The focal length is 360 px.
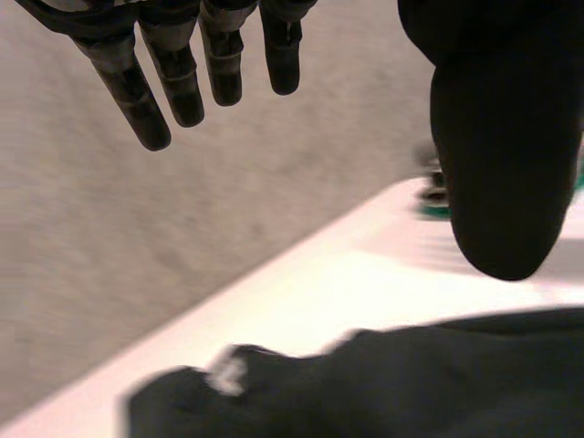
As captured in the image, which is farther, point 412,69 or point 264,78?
point 412,69

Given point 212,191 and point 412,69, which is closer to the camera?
point 212,191

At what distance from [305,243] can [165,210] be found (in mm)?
298

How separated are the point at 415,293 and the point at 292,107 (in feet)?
1.68

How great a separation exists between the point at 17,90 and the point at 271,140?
16.91 inches

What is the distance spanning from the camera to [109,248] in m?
0.59

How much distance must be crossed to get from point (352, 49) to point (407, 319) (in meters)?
0.72

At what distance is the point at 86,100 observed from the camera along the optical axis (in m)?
0.57

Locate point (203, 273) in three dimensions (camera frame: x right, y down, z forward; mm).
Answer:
(-171, 97, 680)

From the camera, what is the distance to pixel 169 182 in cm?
64.6

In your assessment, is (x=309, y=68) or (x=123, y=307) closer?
(x=123, y=307)

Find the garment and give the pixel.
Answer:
(411, 383)

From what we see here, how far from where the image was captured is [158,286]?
0.64 metres

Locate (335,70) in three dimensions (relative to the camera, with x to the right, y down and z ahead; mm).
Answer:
(100, -358, 843)

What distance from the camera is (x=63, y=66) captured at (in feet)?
1.83

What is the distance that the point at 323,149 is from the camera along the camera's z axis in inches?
32.54

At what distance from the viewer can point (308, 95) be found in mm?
805

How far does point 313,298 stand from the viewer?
51.2cm
